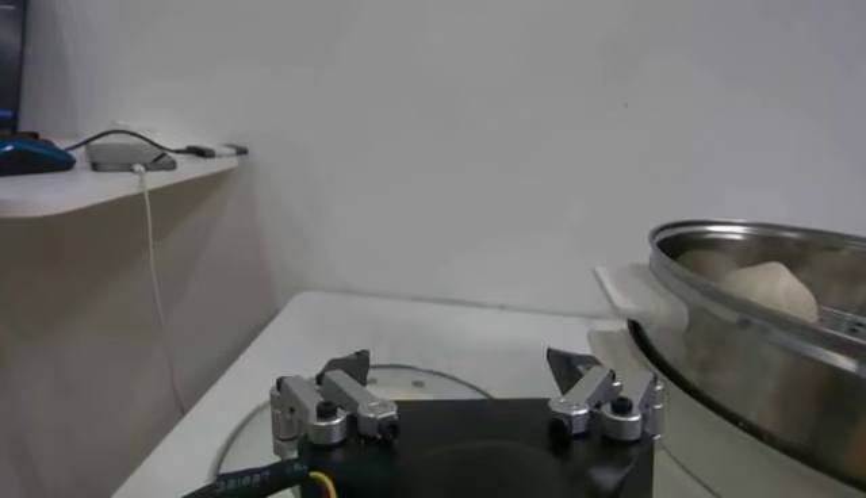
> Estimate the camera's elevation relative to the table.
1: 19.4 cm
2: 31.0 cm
2: 31.0 cm
